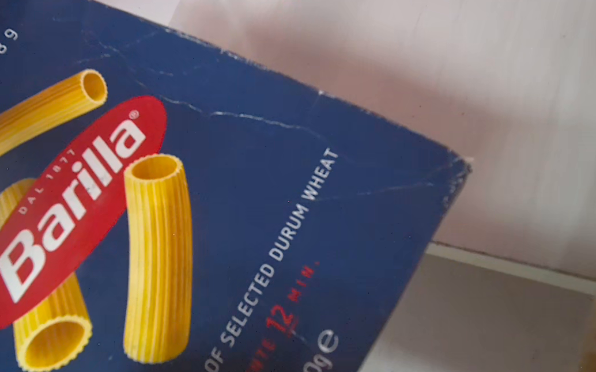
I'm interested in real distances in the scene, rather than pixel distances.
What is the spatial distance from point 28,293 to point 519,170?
0.18 metres

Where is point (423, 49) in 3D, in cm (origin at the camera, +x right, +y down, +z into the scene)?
(5.7, -6.2, 20.9)

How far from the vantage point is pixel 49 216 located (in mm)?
107

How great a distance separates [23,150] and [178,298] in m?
0.08

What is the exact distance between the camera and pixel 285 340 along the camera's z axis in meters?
0.10

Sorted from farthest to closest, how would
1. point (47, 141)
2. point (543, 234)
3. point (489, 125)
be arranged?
1. point (489, 125)
2. point (543, 234)
3. point (47, 141)

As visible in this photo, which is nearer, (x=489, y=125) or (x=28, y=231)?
(x=28, y=231)

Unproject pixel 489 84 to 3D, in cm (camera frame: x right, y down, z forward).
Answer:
(7.7, -4.0, 19.0)

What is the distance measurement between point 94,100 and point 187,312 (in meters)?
0.08

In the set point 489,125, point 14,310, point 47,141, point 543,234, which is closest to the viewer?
point 14,310

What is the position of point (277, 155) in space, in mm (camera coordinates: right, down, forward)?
(-8, -9, 122)

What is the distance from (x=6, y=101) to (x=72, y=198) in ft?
0.17

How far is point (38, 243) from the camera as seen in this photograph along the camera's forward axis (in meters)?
0.10

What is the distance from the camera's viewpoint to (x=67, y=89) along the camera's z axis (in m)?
0.13

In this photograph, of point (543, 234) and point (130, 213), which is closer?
point (130, 213)

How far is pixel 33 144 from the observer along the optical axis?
0.12 metres

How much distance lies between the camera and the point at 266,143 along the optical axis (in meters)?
0.12

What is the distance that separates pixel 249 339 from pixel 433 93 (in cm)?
14.5

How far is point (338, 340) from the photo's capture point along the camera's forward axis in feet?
0.32

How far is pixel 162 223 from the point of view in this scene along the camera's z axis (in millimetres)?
107

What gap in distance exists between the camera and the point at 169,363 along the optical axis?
0.09 meters

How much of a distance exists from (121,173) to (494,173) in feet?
0.47

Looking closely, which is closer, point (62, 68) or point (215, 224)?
point (215, 224)
